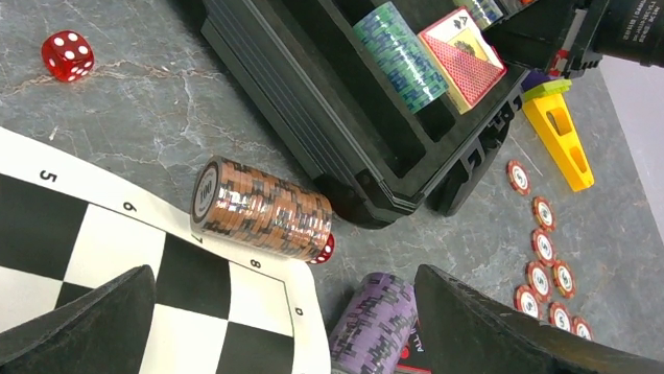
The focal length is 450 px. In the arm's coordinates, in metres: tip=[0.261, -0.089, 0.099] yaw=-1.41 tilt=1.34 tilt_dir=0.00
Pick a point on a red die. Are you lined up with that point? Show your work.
Red die: at (69, 60)
Where the gripper would land if lowered straight down: (194, 316)
Error right in the picture ≈ -0.074 m
Error up in the picture ≈ 0.112 m
Picture right, in the arm's axes = (cos(yaw), sin(yaw)) = (cos(-1.41), sin(-1.41)) = (0.160, -0.987)
Picture up, in the arm's axes = (-sin(yaw), cos(yaw)) = (0.987, 0.160)
Move = error right · picture right + error up · picture up = -0.074 · (0.160, -0.987) + 0.112 · (0.987, 0.160) = (0.099, 0.091) m
Target = tip + move = (0.261, -0.089) + (0.099, 0.091) = (0.360, 0.002) m
Distance to move = √(0.099² + 0.091²) = 0.134 m
Lined up (within 0.02 m)? 0.134 ≥ 0.02, so no
